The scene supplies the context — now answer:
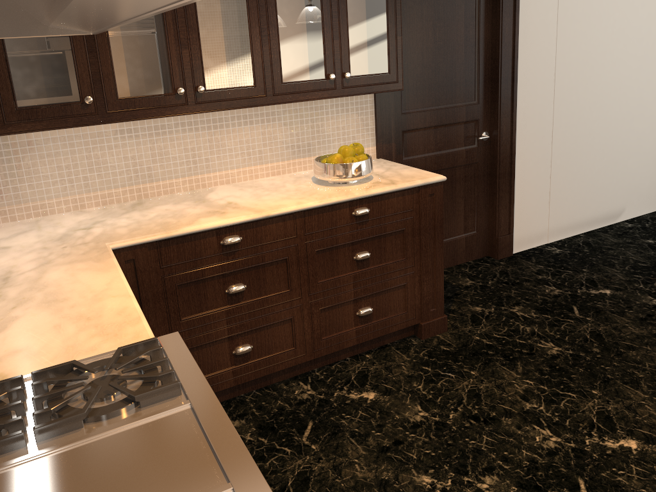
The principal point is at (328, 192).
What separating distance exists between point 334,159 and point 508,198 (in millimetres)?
1805

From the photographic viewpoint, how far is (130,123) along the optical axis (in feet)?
9.07

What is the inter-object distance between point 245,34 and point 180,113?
0.47 metres

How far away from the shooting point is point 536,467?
2.17 meters

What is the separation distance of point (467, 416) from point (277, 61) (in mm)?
1852

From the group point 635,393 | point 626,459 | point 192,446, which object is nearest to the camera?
point 192,446

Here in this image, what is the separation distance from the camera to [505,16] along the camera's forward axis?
3.74 m

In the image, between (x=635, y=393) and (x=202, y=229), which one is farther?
(x=635, y=393)

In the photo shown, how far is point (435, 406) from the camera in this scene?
256 cm

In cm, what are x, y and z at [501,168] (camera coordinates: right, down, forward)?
(123, -17, 401)

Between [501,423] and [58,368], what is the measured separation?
186cm

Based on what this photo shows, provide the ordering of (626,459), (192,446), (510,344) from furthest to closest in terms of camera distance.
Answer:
(510,344) → (626,459) → (192,446)

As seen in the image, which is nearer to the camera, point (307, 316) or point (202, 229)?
point (202, 229)

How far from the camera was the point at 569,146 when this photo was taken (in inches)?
169

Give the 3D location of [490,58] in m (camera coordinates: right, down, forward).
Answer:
(1.11, -0.91, 3.86)

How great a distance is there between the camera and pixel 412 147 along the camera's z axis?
3.72 metres

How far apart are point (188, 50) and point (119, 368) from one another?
1.63 m

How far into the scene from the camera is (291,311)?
271 centimetres

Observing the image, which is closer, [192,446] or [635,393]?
[192,446]

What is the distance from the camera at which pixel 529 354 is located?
2926 mm

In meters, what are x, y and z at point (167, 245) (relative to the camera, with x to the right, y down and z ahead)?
(-0.67, 0.22, 2.36)

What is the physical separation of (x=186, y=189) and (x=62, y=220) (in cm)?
62

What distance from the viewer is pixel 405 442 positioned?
2346 mm
